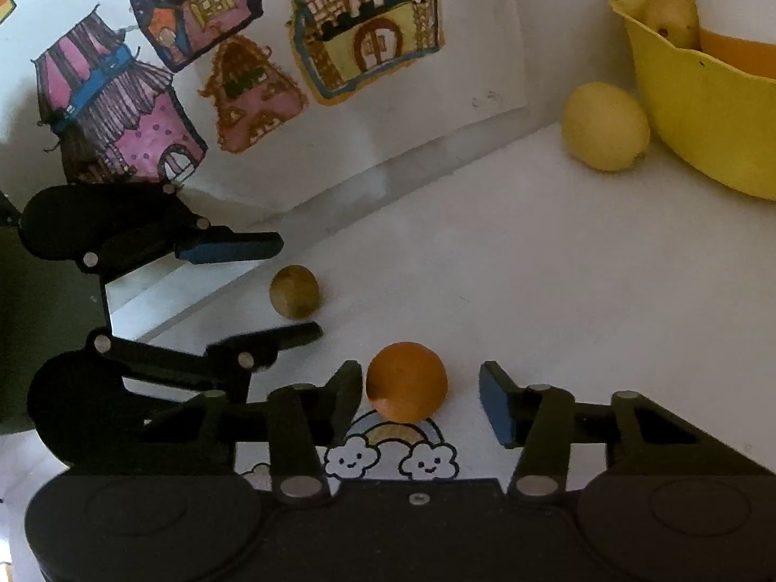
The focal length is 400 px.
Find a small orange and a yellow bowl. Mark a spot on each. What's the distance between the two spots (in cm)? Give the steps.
Small orange: pixel (407, 380), depth: about 14.9 cm
Yellow bowl: pixel (736, 130), depth: about 15.2 cm
Gap in the image plane: about 20.6 cm
Depth gap = 15.2 - 14.9 = 0.3 cm
Total distance = sqrt(gap in the image plane^2 + depth gap^2) = sqrt(20.6^2 + 0.3^2) = 20.6 cm
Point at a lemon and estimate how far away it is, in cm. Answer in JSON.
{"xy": [604, 127], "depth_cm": 20.5}
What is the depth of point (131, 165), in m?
0.16
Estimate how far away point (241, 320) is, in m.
0.22
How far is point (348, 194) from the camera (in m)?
0.24
